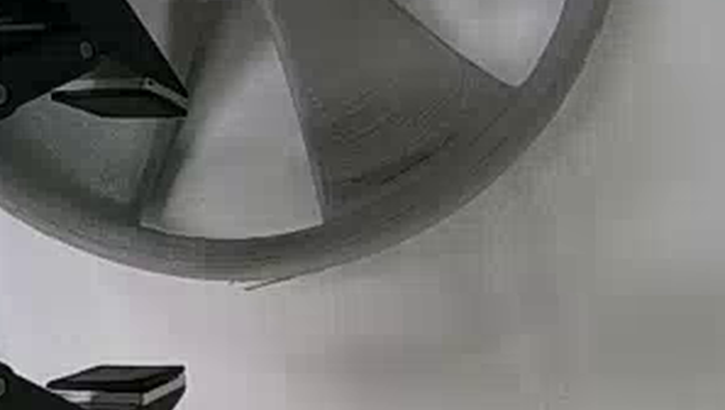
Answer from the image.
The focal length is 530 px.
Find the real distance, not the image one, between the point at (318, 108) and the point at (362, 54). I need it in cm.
2.8 cm or so.
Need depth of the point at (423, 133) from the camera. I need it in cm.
I'd estimate 21.3 cm.
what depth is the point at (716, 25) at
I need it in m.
0.225 m.
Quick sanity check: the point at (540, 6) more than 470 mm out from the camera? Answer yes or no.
no
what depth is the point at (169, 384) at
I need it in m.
The point at (169, 384) sits about 0.140 m away.
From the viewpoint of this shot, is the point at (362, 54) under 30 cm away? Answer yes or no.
yes
